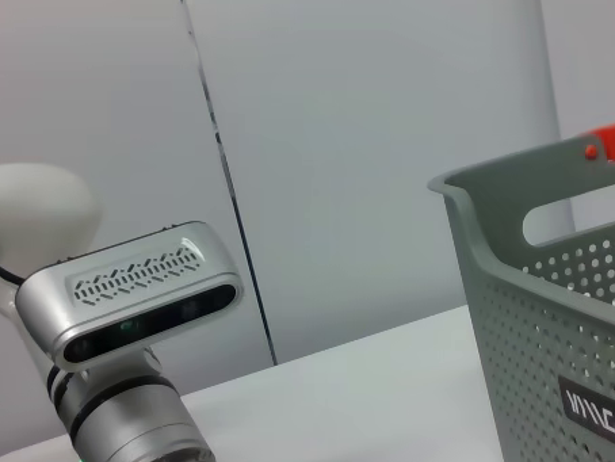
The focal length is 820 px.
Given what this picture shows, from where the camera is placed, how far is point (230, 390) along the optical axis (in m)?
0.762

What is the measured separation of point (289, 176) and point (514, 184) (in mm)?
345

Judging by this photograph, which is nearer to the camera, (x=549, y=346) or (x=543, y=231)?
(x=549, y=346)

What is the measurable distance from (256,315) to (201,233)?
427mm

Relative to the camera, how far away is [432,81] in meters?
0.839

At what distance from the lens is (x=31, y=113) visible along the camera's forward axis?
751 millimetres

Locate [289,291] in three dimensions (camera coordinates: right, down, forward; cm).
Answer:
(-1.9, 6.3, 84.7)

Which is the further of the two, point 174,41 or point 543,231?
point 543,231

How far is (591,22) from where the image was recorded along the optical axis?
0.764 metres

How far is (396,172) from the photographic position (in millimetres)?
849

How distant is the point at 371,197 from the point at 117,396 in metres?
0.464

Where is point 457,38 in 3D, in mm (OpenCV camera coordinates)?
(151, -194, 835)

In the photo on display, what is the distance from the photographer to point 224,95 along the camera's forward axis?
796 millimetres

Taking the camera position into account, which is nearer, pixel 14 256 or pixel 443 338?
pixel 14 256

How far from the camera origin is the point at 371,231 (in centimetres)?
85.5

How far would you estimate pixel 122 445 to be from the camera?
1.354ft

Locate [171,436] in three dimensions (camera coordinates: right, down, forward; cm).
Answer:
(-6.9, 10.5, 41.7)

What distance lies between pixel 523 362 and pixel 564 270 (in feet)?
0.449

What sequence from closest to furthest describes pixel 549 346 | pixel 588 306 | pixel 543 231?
pixel 588 306 → pixel 549 346 → pixel 543 231

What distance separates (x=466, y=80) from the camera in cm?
84.5

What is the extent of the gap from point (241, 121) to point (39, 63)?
7.49 inches

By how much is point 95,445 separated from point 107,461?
1.4 centimetres

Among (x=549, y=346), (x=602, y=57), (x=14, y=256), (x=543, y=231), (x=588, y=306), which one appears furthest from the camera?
(x=543, y=231)
